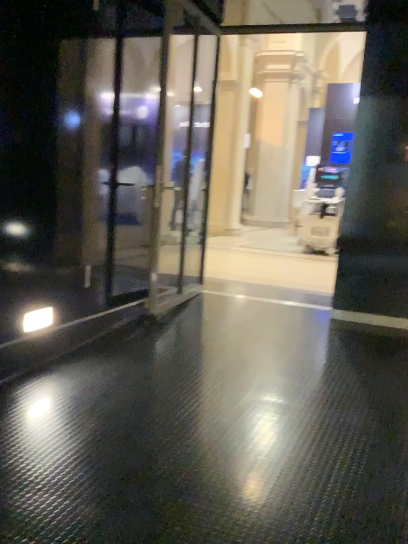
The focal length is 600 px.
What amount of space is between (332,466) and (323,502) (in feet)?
1.04

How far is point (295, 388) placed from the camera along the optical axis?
12.1 feet

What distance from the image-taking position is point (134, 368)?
390 centimetres

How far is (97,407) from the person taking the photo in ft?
10.8

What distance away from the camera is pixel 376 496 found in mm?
2537

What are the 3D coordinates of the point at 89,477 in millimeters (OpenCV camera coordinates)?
(-505, 906, 2586)

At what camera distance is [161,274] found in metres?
4.96

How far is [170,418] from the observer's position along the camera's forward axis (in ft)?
10.5

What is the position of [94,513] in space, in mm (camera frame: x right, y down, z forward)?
(-433, 961, 2326)

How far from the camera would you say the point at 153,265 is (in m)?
4.91

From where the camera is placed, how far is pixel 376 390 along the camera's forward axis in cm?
370

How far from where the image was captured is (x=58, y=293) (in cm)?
413

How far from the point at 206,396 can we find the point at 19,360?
1.18 meters

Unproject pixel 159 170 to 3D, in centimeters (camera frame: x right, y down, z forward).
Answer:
(-35, -80, 473)
